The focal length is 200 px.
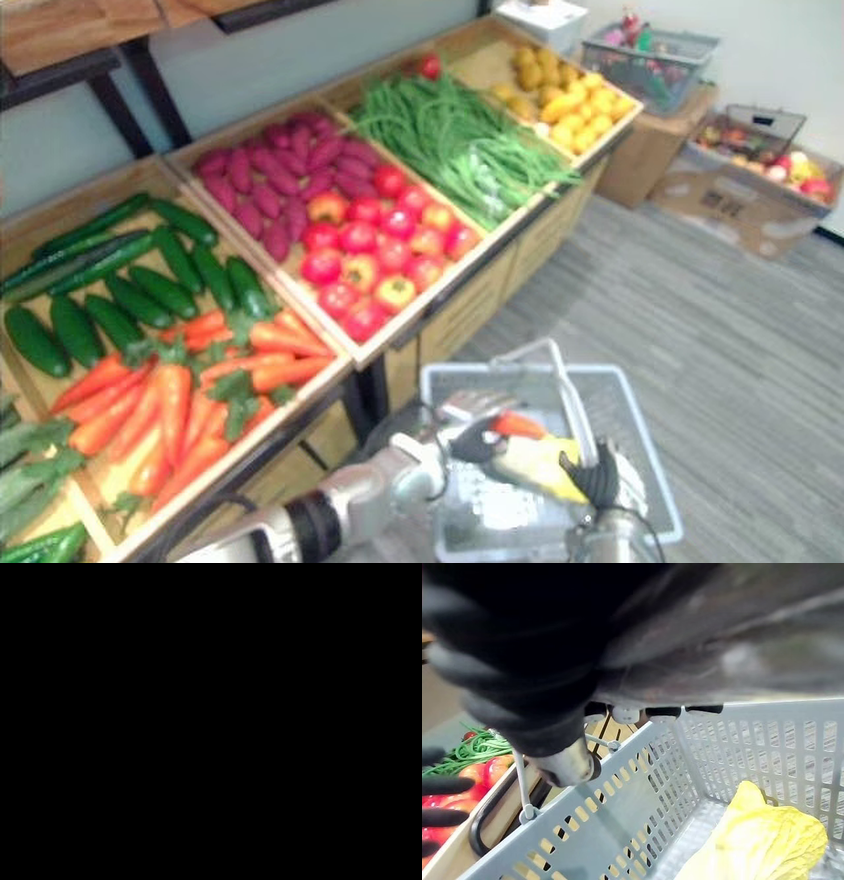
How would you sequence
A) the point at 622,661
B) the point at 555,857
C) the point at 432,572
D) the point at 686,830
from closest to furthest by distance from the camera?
the point at 432,572 → the point at 622,661 → the point at 555,857 → the point at 686,830

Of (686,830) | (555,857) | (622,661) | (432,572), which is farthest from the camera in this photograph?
(686,830)

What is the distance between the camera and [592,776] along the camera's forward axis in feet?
0.36

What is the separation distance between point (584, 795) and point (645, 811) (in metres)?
0.10

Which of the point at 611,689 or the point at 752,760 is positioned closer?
the point at 611,689

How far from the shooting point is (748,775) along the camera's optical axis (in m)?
0.27

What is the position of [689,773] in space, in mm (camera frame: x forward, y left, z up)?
(335, -104, -76)

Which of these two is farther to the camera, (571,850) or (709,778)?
(709,778)

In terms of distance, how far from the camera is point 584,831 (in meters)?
0.22

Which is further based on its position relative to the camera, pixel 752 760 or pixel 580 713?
pixel 752 760

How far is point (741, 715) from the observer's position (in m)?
0.23

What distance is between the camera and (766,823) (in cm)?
21.8

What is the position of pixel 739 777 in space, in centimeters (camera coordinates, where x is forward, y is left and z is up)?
(28.1, -15.9, -6.9)

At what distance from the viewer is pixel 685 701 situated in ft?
0.22

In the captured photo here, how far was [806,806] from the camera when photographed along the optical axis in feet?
0.76

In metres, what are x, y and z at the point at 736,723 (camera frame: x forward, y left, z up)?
(0.239, -0.131, 0.007)

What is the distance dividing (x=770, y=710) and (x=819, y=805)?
126 millimetres

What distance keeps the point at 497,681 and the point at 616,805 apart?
8.77 inches

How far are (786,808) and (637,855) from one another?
0.19 meters

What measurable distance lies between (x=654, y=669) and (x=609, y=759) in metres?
0.18

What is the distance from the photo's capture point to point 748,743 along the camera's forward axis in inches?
9.53

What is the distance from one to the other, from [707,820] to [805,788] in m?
0.14

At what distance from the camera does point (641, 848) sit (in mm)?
271
